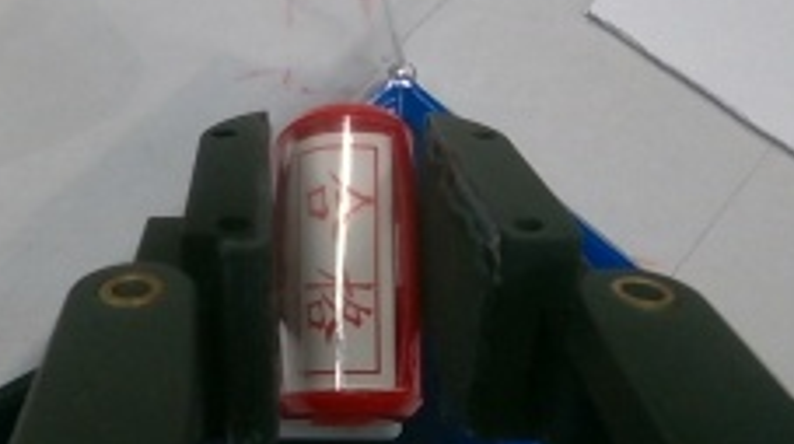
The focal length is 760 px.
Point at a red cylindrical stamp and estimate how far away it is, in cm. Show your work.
Location: (348, 194)
Edge pixels: (343, 106), (351, 424)
Size in pixels = √((351 − 343)² + (424 − 106)²) = 318 px
Real size ≈ 4.5 cm
Depth = focal length × real size ÷ size in pixels = 760 × 4.5 ÷ 318 = 10.8 cm
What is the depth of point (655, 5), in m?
0.21
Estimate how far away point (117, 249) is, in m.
0.19
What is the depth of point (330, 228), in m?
0.11
